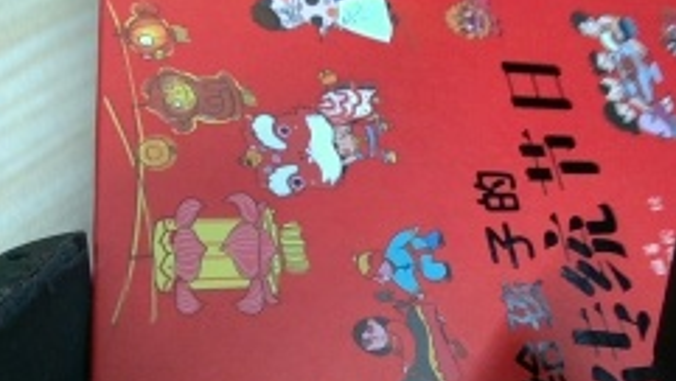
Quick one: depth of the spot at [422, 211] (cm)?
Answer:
10.5 centimetres.
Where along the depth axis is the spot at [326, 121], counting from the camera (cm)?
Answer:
10.9 centimetres.
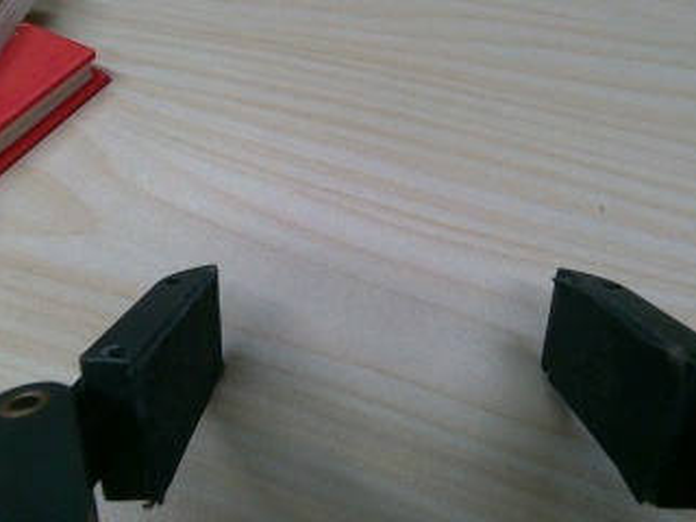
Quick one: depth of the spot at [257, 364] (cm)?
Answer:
10.4 centimetres.
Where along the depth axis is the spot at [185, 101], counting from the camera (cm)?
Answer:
14.5 centimetres.
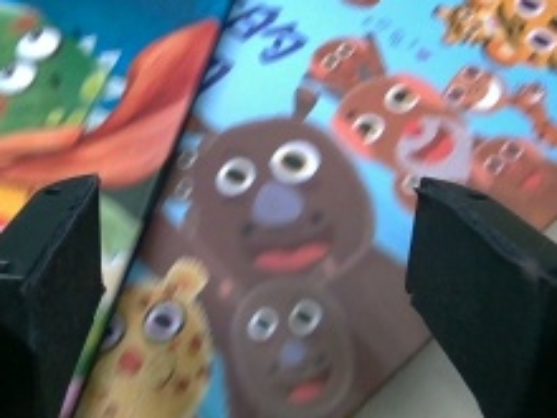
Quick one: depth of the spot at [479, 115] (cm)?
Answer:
15.6 centimetres.
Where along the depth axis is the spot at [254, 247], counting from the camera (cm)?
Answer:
13.4 centimetres.
